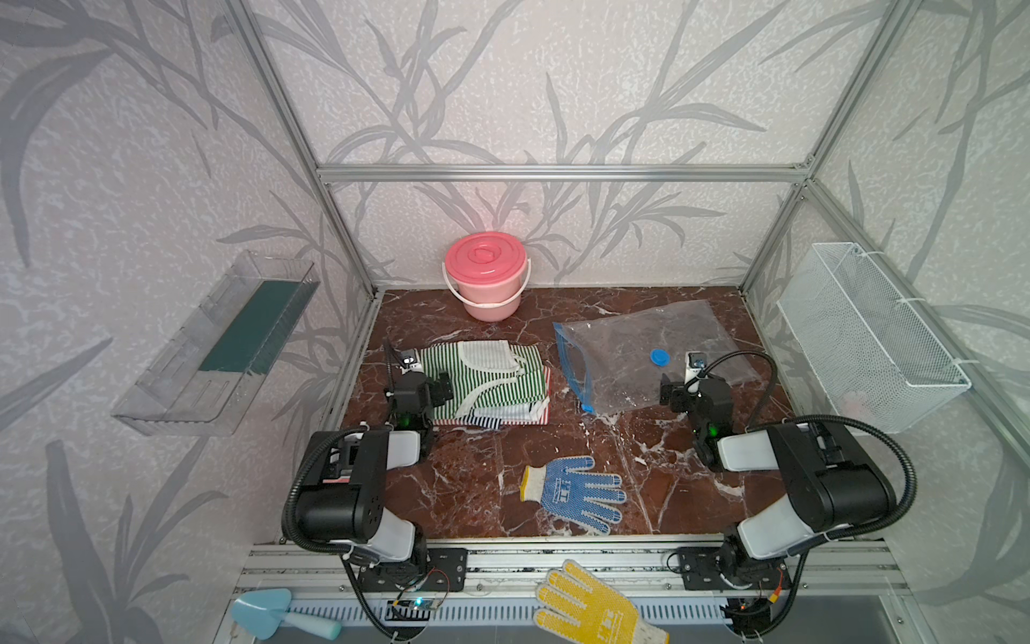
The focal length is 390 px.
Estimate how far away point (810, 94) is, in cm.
84.7
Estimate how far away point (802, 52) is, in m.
0.789
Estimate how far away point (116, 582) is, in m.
0.532
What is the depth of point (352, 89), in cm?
83.5
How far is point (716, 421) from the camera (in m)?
0.737
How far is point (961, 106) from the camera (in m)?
0.640
